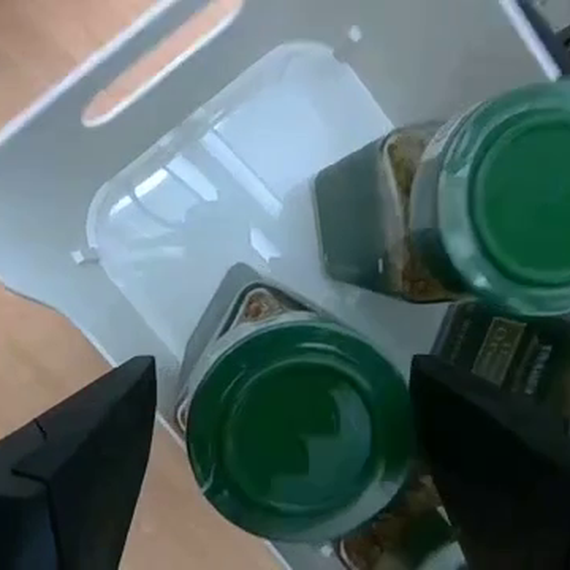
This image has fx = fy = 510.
In gripper terms, how much left/right and up/down until the tool tip points at the green-lidded jar seen at (494, 206) in centimetres? Answer in a sentence.
Answer: It needs 3.6 cm to the right and 3.7 cm up.
Report the distance the white tray seen at (117, 208) lies ahead of the fingertips along the gripper's heading. (Unit: centimetres) Tell me briefly.
Answer: 9.8 cm along the approach axis.
As the gripper's camera sees it, which way, up or down, to aim at the white tray seen at (117, 208)? Tell me briefly.
Answer: Up in the wrist-cam view.
